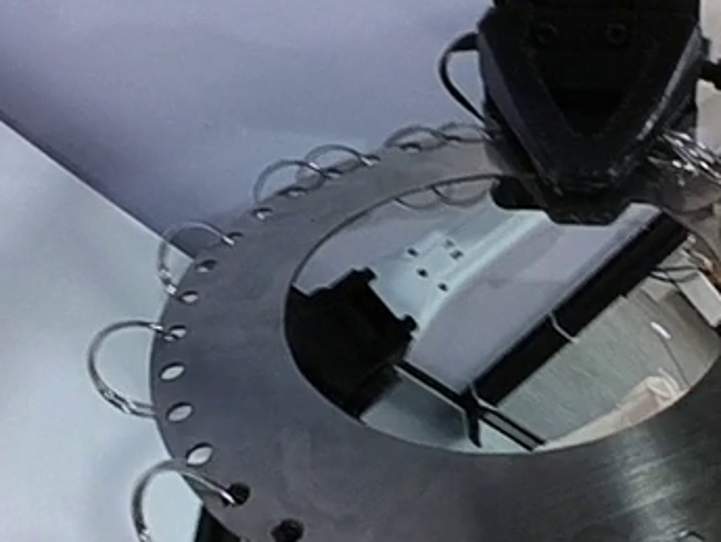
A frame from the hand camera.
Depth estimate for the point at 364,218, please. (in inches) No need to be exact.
7 in
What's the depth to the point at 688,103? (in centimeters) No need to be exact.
19 cm
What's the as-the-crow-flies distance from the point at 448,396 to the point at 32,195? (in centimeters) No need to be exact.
50 cm
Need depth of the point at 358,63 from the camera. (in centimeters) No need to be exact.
64 cm
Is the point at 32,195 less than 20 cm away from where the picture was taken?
No
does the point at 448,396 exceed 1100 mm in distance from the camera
No
